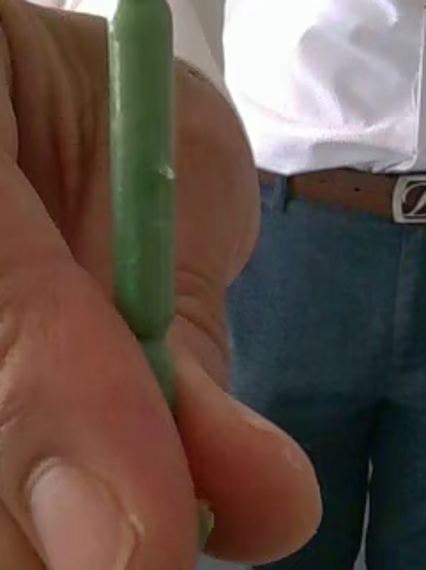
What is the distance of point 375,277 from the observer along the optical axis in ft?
1.733

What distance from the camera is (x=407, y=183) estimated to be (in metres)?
0.485

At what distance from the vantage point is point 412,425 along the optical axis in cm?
59.8

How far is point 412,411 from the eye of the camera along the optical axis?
0.588 m

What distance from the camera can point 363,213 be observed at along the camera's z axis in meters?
0.508

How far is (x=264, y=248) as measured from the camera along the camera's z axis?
0.551 meters

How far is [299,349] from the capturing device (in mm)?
578

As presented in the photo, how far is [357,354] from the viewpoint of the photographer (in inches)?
22.27
